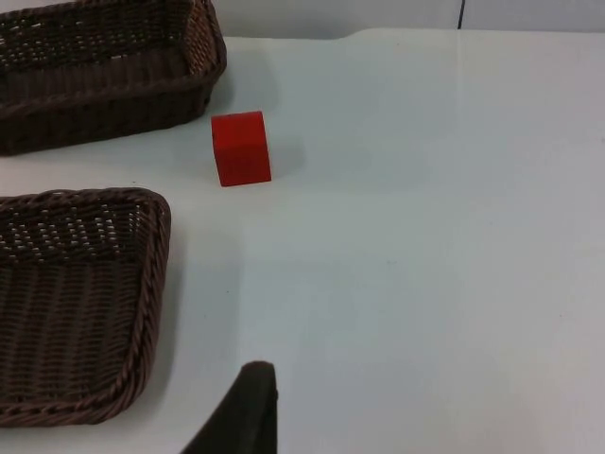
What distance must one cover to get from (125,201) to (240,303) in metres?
0.123

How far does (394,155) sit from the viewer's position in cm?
57.5

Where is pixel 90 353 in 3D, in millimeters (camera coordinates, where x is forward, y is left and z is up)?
(432, 157, -82)

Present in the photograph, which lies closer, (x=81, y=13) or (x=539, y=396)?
(x=539, y=396)

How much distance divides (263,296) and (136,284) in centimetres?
10.3

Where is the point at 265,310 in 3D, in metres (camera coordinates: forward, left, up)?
(0.463, 0.029, -0.054)

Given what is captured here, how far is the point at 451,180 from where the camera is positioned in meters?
0.548

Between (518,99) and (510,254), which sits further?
(518,99)

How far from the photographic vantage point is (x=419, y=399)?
1.339 feet

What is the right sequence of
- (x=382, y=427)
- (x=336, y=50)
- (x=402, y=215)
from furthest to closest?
(x=336, y=50) > (x=402, y=215) > (x=382, y=427)

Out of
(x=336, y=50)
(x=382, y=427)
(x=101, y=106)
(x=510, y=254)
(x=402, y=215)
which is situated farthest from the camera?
(x=336, y=50)

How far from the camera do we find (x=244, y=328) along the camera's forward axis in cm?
45.3

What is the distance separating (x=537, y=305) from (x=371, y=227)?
15.0cm

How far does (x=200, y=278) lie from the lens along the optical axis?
0.487 m

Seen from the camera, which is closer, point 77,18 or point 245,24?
point 77,18

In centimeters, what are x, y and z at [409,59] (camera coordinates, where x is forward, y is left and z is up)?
(68.1, -12.7, 21.6)

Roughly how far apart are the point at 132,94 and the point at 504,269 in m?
0.375

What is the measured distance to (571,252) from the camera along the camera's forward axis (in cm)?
48.6

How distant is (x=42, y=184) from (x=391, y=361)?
381 millimetres

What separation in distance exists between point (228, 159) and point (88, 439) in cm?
26.2

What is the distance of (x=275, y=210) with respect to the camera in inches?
21.04

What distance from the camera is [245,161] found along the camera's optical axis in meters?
0.537

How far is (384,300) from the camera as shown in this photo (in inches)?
18.26
